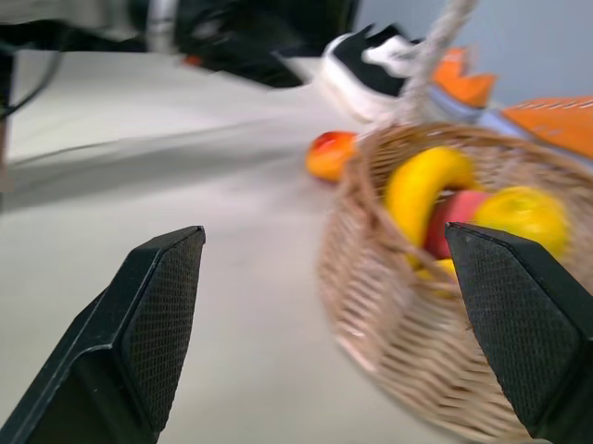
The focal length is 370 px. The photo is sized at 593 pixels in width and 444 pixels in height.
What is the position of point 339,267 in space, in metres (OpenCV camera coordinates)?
(0.028, 0.028, 0.215)

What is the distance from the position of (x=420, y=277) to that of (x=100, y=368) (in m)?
0.140

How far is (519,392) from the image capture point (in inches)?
2.74

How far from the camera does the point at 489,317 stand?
0.081 meters

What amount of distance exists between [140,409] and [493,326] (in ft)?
0.238

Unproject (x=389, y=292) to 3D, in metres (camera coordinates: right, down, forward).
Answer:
(0.048, 0.036, 0.182)

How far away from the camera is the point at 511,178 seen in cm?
28.8

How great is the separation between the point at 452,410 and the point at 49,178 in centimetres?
35.1

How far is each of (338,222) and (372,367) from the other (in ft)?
0.290

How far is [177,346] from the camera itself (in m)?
0.076

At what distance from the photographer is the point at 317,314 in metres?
0.252

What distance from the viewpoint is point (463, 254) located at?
9.4cm

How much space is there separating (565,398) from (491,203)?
18.9cm

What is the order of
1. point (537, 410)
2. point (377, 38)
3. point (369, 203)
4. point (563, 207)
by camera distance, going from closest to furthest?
point (537, 410), point (369, 203), point (563, 207), point (377, 38)

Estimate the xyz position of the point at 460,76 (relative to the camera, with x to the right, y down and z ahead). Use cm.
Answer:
(26.2, -22.5, 56.8)

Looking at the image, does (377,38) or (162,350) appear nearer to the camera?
(162,350)

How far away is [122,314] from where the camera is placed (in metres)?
0.060

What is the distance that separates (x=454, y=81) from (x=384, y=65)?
0.156 meters

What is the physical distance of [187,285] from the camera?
0.283 feet

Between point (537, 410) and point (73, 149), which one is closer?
point (537, 410)

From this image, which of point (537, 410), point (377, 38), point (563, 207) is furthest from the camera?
point (377, 38)

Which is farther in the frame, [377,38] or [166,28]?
[377,38]

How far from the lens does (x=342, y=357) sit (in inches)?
8.98
